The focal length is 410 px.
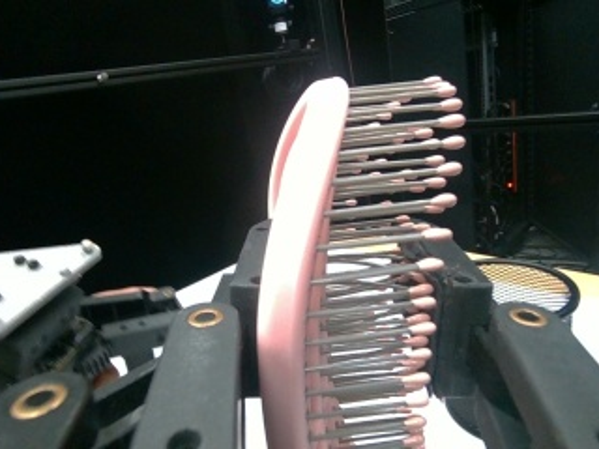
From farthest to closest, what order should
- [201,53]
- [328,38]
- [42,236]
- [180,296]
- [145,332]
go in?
[328,38], [201,53], [42,236], [180,296], [145,332]

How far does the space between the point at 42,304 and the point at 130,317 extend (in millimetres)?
58

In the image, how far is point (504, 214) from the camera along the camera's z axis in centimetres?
183.1

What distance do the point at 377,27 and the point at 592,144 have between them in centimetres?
90.5

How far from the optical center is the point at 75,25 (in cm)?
102.2

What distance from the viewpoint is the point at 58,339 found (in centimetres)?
20.9

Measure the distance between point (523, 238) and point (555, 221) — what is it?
19.0 centimetres

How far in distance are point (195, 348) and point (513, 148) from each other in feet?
6.79

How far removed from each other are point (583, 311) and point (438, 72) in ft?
4.17

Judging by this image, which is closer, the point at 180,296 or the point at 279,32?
the point at 180,296

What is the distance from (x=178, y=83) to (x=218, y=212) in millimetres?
413

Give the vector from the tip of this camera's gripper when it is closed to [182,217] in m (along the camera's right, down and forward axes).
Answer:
(-0.375, -0.029, 1.161)

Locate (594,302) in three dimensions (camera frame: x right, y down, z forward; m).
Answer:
(0.291, 0.077, 0.391)

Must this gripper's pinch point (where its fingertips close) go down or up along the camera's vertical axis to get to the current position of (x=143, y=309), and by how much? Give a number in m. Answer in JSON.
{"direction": "down", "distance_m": 0.042}

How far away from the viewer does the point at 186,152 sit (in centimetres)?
125.0

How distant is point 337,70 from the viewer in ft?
4.64

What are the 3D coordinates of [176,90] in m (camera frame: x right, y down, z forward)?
(-0.359, -0.392, 1.197)

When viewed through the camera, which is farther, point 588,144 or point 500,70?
point 500,70

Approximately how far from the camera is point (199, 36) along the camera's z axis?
1226mm

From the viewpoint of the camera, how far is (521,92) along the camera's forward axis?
1.74 metres

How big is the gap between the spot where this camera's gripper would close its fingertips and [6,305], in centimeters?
16.0

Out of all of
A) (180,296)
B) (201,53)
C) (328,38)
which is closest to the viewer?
(180,296)

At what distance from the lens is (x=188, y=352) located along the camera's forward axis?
0.211ft

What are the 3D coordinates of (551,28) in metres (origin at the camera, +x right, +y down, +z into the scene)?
(0.940, -0.730, 1.484)

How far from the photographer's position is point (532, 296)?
279 millimetres

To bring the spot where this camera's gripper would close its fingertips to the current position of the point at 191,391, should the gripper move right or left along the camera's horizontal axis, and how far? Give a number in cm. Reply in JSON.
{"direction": "left", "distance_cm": 2.7}

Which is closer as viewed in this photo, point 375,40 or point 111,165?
point 111,165
